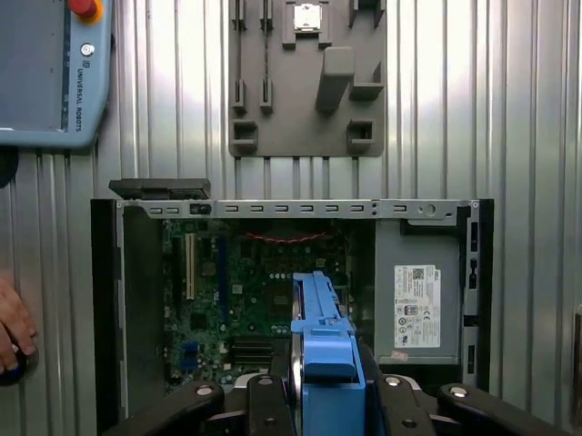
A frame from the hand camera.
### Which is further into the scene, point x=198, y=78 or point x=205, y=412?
point x=198, y=78

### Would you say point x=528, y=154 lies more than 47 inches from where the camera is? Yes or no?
no

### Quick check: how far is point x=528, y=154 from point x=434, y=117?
5.5 inches

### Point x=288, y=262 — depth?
18.7 inches

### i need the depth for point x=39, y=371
20.1 inches

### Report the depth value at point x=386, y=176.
19.3 inches

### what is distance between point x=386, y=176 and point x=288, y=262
7.0 inches

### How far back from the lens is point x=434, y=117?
19.1 inches

